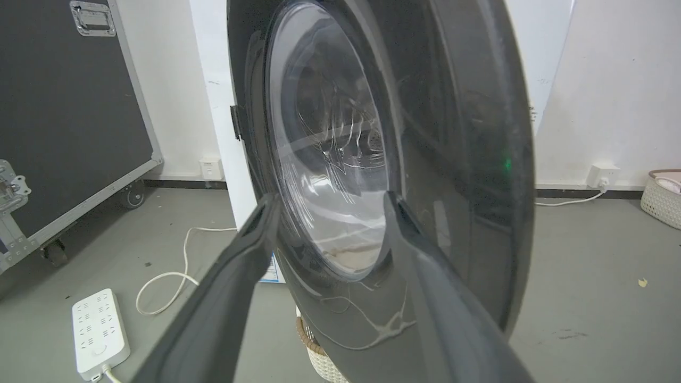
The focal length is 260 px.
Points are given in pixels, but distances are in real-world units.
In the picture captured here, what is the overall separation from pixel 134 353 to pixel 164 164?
2.899 ft

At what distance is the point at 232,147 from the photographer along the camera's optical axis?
1.692 ft

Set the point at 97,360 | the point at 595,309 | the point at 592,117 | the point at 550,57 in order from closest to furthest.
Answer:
the point at 550,57
the point at 97,360
the point at 595,309
the point at 592,117

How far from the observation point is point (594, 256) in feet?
2.60

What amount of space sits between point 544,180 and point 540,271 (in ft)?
1.64

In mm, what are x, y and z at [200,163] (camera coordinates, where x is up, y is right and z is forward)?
(98, -624, 1168)

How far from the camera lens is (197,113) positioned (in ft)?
3.54

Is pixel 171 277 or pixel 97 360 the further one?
pixel 171 277

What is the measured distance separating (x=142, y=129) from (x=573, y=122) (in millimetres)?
1715

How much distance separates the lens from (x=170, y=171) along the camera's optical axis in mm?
1228

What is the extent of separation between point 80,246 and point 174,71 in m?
0.73

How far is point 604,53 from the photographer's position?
2.727 feet

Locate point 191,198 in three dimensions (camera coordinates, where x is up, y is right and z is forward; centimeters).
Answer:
(-6.1, -67.1, 117.8)

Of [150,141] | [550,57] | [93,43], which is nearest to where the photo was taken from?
[550,57]

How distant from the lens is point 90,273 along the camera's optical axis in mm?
783

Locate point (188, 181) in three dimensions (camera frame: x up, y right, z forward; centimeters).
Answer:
(1.5, -72.2, 124.4)

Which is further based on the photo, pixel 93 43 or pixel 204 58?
pixel 93 43

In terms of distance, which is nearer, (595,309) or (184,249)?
(595,309)

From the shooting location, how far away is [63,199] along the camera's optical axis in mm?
760

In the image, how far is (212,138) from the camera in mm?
1123

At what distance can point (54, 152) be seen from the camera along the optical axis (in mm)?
727

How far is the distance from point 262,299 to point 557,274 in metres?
0.85

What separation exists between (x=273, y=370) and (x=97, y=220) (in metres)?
1.02
